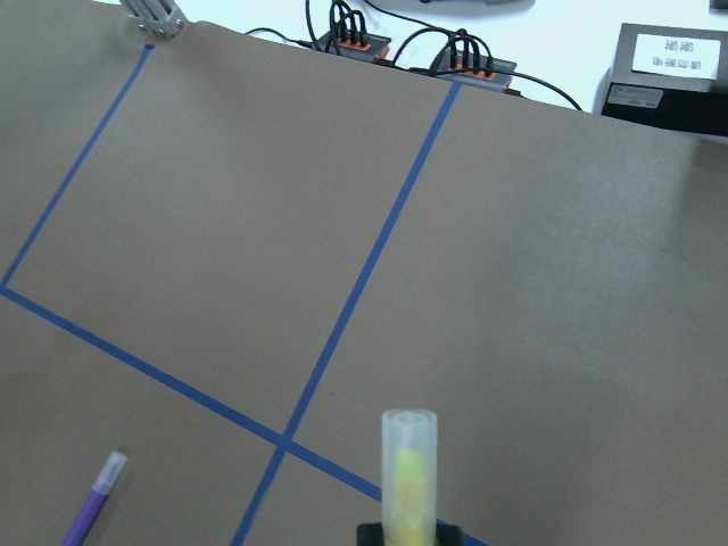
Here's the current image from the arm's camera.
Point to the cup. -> I can't see the cup here.
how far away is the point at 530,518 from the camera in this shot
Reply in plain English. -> Looks like 405 mm.
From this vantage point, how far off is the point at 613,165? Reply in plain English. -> The camera is 485 mm from the point at 613,165.
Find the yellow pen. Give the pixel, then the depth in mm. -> 406,478, 154 mm
